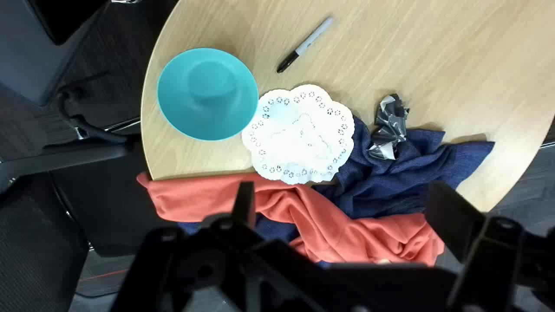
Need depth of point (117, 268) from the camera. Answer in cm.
Depth: 177.5 cm.
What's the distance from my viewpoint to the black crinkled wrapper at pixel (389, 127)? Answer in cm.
It's about 66.1 cm away.
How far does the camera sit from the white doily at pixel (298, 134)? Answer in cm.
66.2 cm from the camera.
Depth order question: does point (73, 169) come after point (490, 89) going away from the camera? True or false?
true
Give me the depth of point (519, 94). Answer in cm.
I'd say 68.1 cm.
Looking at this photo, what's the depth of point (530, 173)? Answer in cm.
It's about 185.8 cm away.
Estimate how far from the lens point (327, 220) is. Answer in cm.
Estimated at 68.0 cm.
